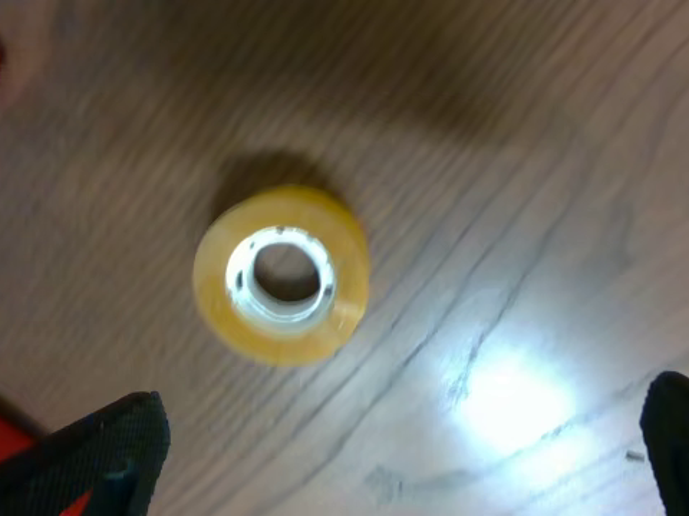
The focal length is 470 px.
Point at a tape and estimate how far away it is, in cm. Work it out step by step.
Pixel: (282, 331)
Opposite edges: (194, 275), (368, 275)
Size in the image = 368 - 194 = 174 px
Real size: about 5.4 cm
Distance from the camera = focal length * real size / size in the image = 470 * 5.4 / 174 = 14.6 cm
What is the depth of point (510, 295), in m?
0.166
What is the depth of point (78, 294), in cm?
16.4
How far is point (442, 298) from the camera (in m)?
0.166
